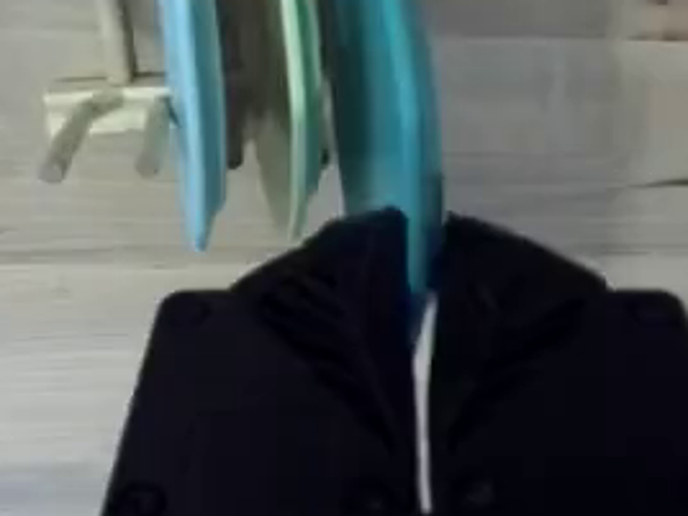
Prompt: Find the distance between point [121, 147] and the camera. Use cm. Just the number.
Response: 34.6

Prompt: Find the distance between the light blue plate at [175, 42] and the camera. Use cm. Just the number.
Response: 22.6

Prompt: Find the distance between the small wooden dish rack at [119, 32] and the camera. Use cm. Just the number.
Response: 31.7

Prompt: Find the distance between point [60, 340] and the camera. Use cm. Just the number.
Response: 38.0

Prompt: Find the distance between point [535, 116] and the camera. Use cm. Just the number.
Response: 35.2

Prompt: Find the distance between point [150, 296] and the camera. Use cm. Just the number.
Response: 37.4

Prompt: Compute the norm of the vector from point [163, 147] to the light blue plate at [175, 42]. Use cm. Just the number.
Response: 11.9

